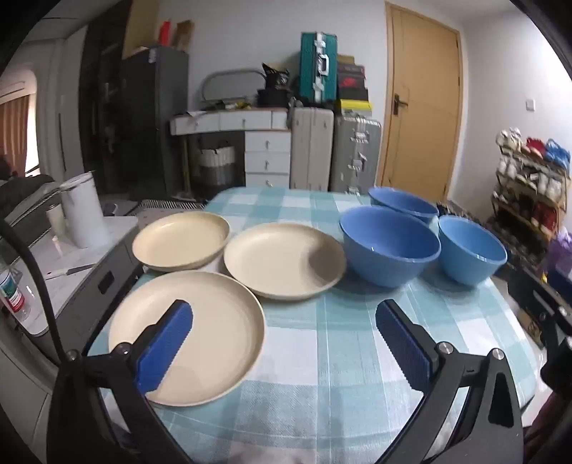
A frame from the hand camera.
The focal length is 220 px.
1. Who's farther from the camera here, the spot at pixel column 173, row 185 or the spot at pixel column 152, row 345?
the spot at pixel column 173, row 185
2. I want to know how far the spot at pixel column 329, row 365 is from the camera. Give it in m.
0.2m
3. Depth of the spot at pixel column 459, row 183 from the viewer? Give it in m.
1.8m
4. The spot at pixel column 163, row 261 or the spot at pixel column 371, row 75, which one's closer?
the spot at pixel column 163, row 261
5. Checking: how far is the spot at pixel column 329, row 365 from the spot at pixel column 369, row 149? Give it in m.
1.6m
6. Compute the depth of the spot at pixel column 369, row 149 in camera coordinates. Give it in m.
1.4m
